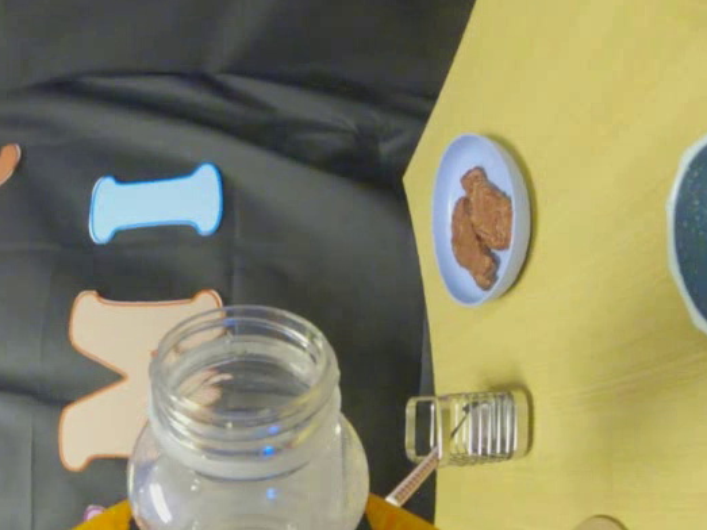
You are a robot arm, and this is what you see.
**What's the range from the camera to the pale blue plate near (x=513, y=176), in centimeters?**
The pale blue plate near (x=513, y=176) sits about 40.0 centimeters away.

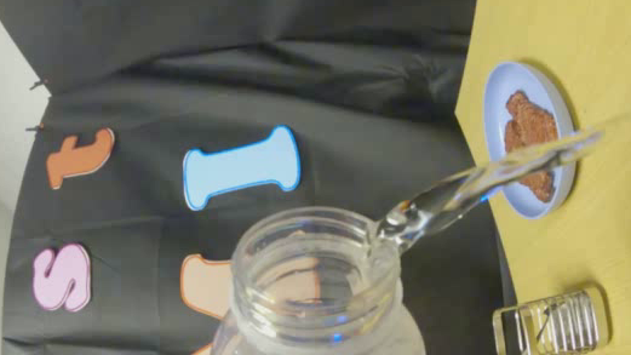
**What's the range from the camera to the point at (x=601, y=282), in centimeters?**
The point at (x=601, y=282) sits about 30.7 centimeters away.

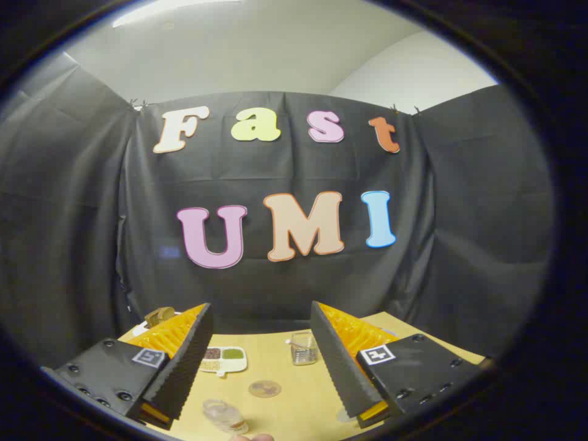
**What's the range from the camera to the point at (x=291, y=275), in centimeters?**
The point at (x=291, y=275) sits about 82.3 centimeters away.

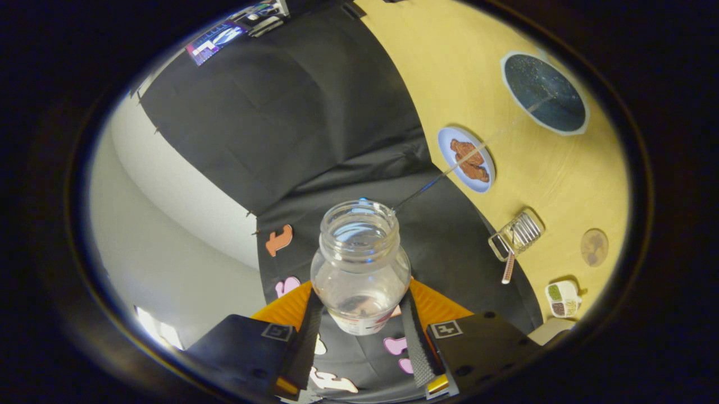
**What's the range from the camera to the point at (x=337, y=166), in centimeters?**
The point at (x=337, y=166) sits about 119.8 centimeters away.

